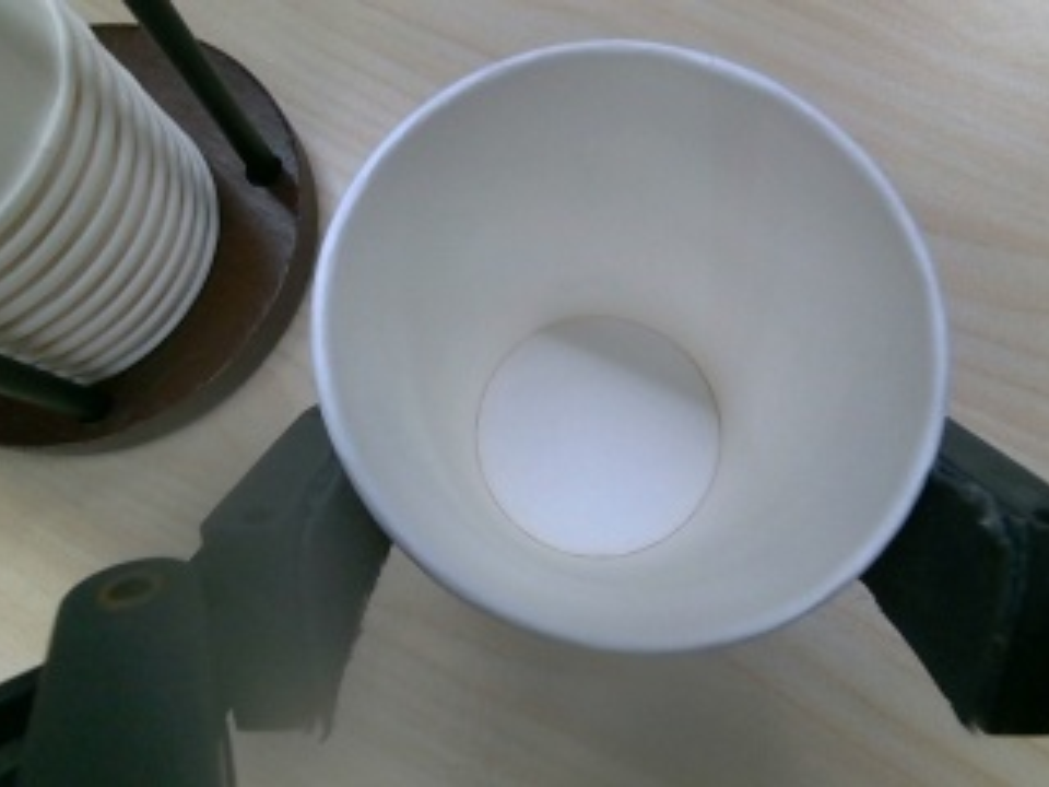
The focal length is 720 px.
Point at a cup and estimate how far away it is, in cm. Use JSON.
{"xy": [601, 247], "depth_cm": 10.4}
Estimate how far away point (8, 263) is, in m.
0.114
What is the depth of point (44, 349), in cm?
13.3
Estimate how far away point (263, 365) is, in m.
0.164
